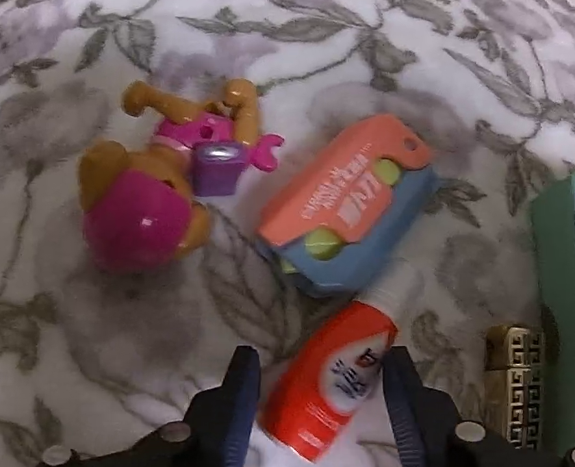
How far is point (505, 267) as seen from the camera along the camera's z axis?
148mm

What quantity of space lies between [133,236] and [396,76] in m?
0.14

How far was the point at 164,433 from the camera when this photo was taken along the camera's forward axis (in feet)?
0.25

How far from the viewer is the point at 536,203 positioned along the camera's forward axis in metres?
0.15

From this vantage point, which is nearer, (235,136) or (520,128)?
(235,136)

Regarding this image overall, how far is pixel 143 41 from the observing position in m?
0.16

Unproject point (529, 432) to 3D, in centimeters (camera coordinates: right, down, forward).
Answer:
(8.7, 7.2, 11.3)

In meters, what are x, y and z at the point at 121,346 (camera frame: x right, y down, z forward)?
(-0.056, 0.037, 0.122)

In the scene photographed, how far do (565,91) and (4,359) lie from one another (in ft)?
1.04

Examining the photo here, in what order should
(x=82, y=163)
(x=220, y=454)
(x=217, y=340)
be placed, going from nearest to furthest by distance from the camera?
(x=220, y=454) < (x=82, y=163) < (x=217, y=340)

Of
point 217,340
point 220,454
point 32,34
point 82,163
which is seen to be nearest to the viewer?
point 220,454

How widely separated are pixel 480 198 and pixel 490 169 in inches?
0.69

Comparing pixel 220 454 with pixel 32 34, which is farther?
pixel 32 34

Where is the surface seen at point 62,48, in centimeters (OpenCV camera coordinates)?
(-11.1, -9.1, 15.8)

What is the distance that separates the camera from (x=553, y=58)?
203mm

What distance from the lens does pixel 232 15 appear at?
0.17 m

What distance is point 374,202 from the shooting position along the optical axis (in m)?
0.13

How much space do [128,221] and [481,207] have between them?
5.38 inches

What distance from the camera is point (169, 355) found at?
123 millimetres

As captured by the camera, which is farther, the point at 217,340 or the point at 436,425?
the point at 217,340

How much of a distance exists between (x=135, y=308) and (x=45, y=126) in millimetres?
90

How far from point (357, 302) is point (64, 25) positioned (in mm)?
193

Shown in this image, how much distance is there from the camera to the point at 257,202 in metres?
0.14
